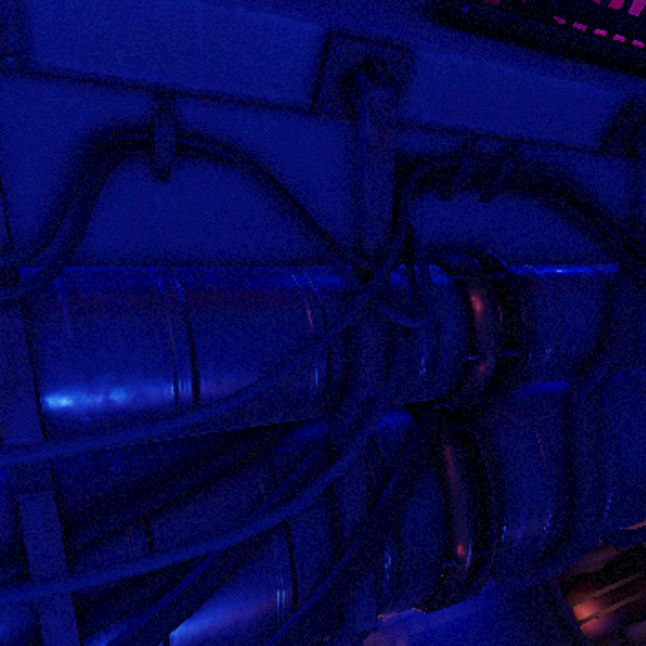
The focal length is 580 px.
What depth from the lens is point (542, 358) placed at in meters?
3.70

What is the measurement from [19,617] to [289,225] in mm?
2383

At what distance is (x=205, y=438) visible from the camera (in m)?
3.60

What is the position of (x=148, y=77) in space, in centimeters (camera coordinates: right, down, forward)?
(-66, -95, 268)

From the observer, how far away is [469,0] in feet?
10.4

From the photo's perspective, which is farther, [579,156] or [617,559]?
[617,559]

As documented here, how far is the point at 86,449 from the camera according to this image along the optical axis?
169 centimetres

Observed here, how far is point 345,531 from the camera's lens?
3.28m

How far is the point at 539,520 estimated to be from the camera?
13.4ft

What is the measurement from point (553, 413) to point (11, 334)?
366 centimetres

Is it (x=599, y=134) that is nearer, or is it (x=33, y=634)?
(x=33, y=634)

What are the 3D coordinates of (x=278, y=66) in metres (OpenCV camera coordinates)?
(-0.16, -1.07, 2.79)

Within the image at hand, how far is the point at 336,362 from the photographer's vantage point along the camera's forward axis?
3078 millimetres

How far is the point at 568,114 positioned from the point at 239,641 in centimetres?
360

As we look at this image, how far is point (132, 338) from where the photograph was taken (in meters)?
2.71

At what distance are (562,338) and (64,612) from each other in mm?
3178

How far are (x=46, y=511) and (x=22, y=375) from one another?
709 mm

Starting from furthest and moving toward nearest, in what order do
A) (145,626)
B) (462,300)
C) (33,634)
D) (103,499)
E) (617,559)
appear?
(617,559), (462,300), (103,499), (33,634), (145,626)

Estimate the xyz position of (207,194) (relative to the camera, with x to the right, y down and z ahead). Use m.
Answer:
(-0.55, -0.62, 3.23)

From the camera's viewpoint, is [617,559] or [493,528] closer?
[493,528]

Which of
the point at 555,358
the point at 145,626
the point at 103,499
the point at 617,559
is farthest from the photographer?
the point at 617,559

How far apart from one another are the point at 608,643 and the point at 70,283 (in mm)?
17249

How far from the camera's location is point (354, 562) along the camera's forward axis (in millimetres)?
3043
